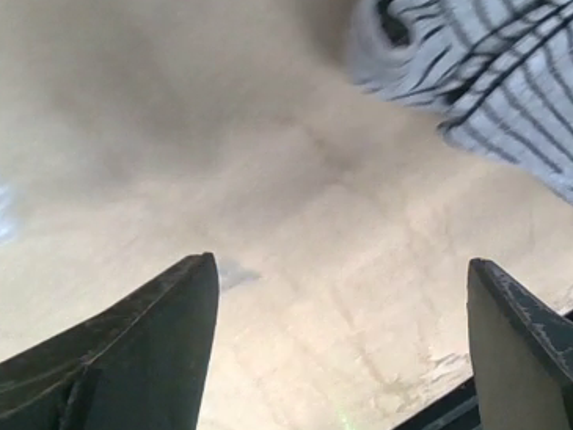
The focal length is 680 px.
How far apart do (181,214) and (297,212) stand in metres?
0.03

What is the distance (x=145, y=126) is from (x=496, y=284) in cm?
8.6

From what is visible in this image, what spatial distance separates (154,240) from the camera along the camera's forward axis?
187 millimetres

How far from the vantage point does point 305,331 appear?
9.81 inches

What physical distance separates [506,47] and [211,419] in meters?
0.19

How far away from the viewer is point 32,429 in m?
0.07

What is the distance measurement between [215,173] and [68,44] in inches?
2.03

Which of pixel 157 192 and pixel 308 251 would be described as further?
pixel 308 251

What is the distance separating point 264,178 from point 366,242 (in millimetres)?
53

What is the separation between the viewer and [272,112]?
16.5 centimetres

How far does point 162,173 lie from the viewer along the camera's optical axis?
0.17 meters

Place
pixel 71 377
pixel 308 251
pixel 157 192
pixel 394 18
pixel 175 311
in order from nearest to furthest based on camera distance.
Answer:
pixel 71 377
pixel 175 311
pixel 394 18
pixel 157 192
pixel 308 251

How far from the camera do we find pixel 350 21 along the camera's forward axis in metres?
0.15

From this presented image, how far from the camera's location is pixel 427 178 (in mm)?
204

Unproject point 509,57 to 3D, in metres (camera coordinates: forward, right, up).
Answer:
(0.162, 0.056, 0.040)

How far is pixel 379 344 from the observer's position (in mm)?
276

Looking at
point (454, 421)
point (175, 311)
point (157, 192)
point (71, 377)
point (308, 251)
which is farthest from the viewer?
point (454, 421)

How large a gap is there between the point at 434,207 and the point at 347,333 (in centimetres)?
6.9

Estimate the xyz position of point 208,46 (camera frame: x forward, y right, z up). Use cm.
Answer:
(14.5, -1.6, 3.6)

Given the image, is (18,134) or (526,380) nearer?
(526,380)

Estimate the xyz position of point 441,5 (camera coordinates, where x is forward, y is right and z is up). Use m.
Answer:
(0.146, 0.035, 0.047)

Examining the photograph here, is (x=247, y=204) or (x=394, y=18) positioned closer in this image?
(x=394, y=18)

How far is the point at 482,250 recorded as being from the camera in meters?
0.25
